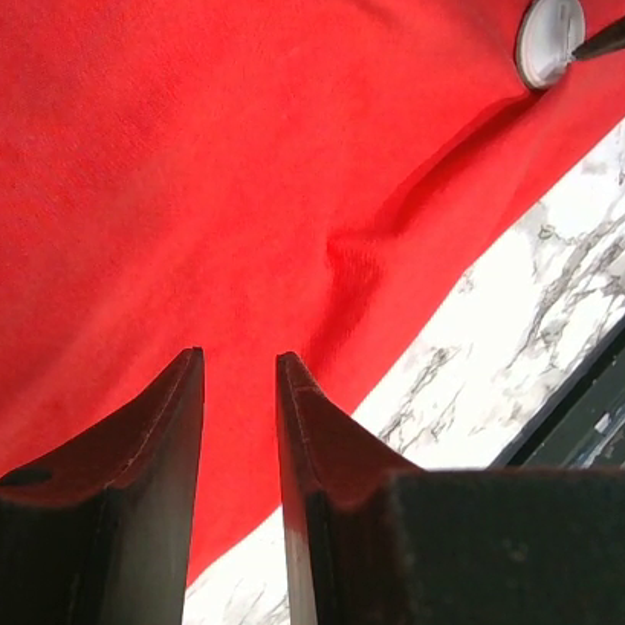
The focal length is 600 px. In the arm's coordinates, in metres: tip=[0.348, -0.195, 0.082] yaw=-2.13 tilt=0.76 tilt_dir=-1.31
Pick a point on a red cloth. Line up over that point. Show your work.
Red cloth: at (81, 147)
Spot straight below the gripper: (150, 297)
Error right in the image ≈ -0.019 m
Error up in the image ≈ 0.049 m
Image right, in the arm's axes = (cos(yaw), sin(yaw)) = (cos(-2.13), sin(-2.13)) = (-0.531, -0.848)
Image up, in the arm's axes = (-sin(yaw), cos(yaw)) = (0.848, -0.531)
Move = error right · image right + error up · image up = -0.019 · (-0.531, -0.848) + 0.049 · (0.848, -0.531) = (0.052, -0.010) m
Goal = tip + move = (0.348, -0.195) + (0.052, -0.010) = (0.400, -0.205) m
Length of the move = √(0.052² + (-0.010)²) = 0.053 m
Lined up before moving (within 0.02 m)? 0.053 ≥ 0.02, so no
